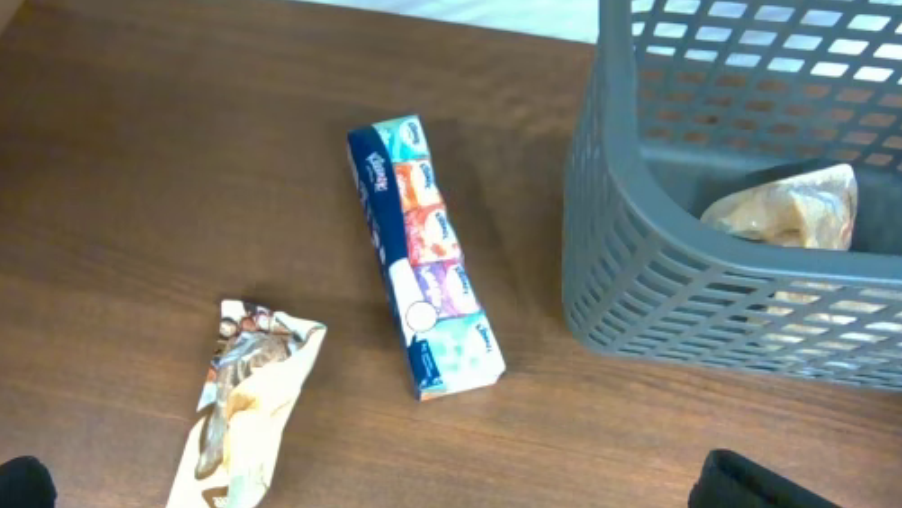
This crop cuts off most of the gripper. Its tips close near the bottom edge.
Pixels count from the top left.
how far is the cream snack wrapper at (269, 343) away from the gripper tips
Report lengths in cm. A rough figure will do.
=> 40 centimetres
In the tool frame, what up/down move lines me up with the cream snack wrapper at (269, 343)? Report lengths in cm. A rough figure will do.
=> 18 centimetres down
